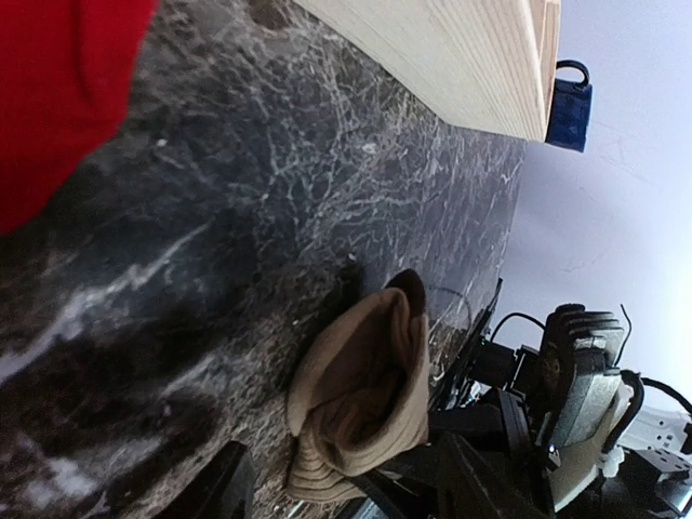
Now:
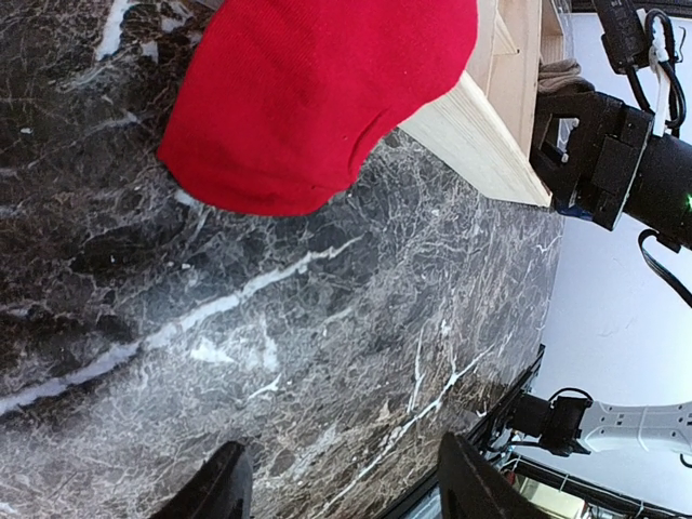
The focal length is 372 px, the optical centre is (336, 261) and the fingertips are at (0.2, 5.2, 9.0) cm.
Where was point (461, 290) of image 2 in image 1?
[412, 256]
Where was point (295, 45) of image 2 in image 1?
out of view
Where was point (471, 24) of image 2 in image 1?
out of view
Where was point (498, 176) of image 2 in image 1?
[479, 93]
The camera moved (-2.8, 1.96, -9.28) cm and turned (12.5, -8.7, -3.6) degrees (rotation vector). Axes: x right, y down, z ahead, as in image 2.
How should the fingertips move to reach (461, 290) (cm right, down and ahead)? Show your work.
Same point in image 1: (412, 256)
Lens distortion: small
Without the rotation = (412, 256) rotated by (-12.5, 8.7, 3.6) degrees = (473, 347)
Shift in y = 347 - 290 = 57 px
Pixels from centre = 347 - 261 = 86 px
Depth = (focal length × move down - pixels from centre × move ahead) / shift = (372 × 1.96 - 86 × (-9.28)) / 57 = (729.12 - (-798.08)) / 57 = 1527.2 / 57 = 26.8 cm
Right of the camera ≈ 9.3 cm
Down from the camera ≈ 2.2 cm
Offset = (right, down, depth) - fingertips = (9.3, 2.2, 26.8) - (0.2, 5.2, 9.0) = (9.1, -3.0, 17.8) cm
If I closed now, would that point be between the fingertips? no
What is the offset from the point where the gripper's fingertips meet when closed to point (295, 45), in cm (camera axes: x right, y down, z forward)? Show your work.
Same point in image 1: out of view, so can't triangulate
Depth by eye ≈ 7.7 cm
Right of the camera ≈ -1.0 cm
Down from the camera ≈ -5.1 cm
Offset = (right, down, depth) - fingertips = (-1.0, -5.1, 7.7) - (0.2, 5.2, 9.0) = (-1.2, -10.3, -1.3) cm
If I closed now, would that point be between the fingertips? no
